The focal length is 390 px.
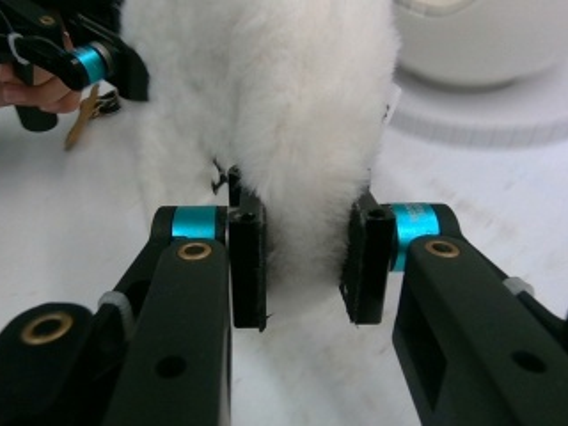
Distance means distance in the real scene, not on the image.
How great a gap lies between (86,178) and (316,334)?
192 millimetres

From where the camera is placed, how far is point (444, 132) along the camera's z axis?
225mm

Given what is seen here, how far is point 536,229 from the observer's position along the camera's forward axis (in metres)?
0.183

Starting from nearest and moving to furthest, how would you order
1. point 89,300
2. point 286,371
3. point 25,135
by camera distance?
point 286,371
point 89,300
point 25,135

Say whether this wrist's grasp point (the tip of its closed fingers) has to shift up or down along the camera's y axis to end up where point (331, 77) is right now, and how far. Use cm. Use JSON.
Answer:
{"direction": "up", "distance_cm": 4.0}

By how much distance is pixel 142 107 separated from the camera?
0.574 ft

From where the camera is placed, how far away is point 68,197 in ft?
0.812

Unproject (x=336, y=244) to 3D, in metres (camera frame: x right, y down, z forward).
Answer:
(0.014, 0.008, 0.102)

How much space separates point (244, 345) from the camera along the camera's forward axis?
166mm

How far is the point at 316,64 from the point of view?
0.312 feet

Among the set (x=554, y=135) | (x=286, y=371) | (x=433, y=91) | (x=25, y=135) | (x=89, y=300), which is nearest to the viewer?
(x=286, y=371)

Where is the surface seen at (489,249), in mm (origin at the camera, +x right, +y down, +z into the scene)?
(93, 17, 179)

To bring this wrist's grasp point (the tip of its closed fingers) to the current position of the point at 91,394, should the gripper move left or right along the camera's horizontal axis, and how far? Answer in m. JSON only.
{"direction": "left", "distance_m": 0.030}

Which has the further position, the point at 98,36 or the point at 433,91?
the point at 433,91

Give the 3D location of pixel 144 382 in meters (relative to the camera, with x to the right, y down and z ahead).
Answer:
(-0.017, 0.020, 0.046)

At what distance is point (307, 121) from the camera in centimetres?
9.5

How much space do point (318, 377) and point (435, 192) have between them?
0.371 ft

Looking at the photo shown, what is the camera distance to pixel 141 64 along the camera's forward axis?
0.539 feet

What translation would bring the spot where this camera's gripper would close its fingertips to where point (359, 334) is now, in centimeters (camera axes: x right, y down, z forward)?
(2.8, 4.4, 4.9)

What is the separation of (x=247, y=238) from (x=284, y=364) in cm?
9.1

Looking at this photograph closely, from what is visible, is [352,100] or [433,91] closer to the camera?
[352,100]

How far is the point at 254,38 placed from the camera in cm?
9.5

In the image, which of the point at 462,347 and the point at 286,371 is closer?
the point at 462,347

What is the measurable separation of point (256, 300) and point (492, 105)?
0.652 feet

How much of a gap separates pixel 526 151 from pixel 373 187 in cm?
8.5

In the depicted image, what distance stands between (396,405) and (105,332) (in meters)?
0.120

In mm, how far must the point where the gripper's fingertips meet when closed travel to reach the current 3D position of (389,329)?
76
